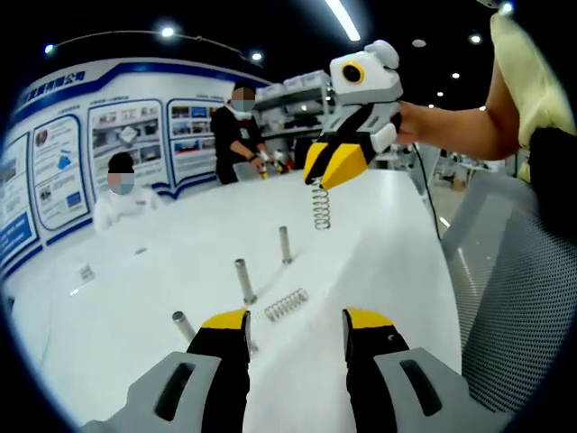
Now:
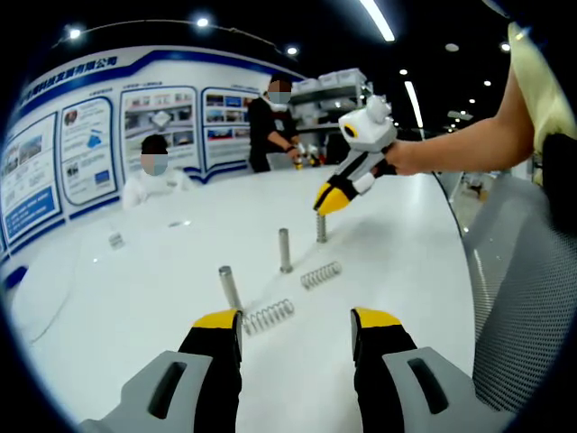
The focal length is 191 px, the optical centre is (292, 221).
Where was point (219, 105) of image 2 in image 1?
[185, 117]
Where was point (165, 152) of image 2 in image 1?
[131, 170]
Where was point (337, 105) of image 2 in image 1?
[303, 108]
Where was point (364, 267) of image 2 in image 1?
[337, 287]
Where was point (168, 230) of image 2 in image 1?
[134, 258]
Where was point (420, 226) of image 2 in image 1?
[396, 230]
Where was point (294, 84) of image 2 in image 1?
[259, 90]
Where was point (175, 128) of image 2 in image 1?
[142, 143]
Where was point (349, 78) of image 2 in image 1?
[314, 81]
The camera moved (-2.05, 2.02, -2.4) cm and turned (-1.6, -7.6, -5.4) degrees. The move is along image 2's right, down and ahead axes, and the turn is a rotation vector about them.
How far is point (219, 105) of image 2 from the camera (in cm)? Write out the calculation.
In image 1: (185, 117)
Lens distortion: too large to triangulate
Depth by eye ≈ 200.0 cm
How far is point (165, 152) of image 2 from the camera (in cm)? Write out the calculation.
In image 1: (131, 170)
Lens distortion: too large to triangulate
Depth by eye ≈ 107.7 cm
